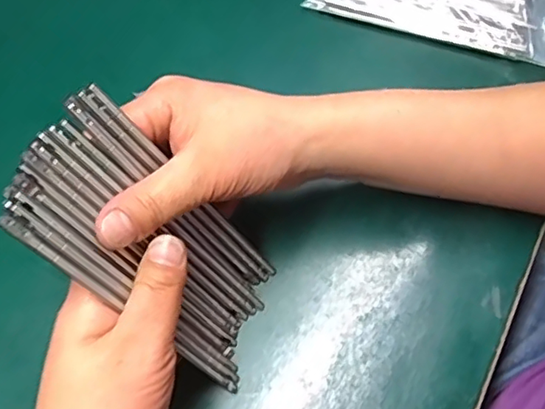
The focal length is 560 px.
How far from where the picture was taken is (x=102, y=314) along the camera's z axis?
0.241m

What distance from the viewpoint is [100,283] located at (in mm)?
240

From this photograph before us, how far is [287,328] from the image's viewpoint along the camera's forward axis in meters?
0.311

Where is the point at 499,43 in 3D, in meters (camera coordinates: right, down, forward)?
(0.157, -0.111, 0.363)

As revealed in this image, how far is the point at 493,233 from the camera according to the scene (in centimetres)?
31.9

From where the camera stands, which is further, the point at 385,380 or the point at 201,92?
the point at 385,380

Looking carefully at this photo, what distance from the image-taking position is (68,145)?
23.6 cm

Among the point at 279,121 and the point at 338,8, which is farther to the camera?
the point at 338,8

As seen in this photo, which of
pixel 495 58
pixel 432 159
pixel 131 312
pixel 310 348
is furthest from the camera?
pixel 495 58

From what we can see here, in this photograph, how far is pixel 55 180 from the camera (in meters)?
0.234

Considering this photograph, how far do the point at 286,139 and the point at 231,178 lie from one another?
1.21 inches

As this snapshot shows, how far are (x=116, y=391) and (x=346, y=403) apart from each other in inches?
4.74

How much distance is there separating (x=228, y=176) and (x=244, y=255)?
6.9cm

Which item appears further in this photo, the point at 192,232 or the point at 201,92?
the point at 192,232

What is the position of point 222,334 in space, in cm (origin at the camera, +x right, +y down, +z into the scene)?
(-2.5, 6.8, 30.2)

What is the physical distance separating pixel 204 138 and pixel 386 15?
8.08 inches

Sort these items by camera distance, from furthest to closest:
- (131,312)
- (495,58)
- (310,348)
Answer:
1. (495,58)
2. (310,348)
3. (131,312)

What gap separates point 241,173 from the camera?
25.3 cm

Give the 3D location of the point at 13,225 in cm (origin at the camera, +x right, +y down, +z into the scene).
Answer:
(-9.2, 0.7, 21.4)

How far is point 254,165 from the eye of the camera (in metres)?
0.254

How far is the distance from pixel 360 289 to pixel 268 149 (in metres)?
0.108

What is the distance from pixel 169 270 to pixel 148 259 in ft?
0.035

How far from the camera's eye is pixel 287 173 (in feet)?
0.867
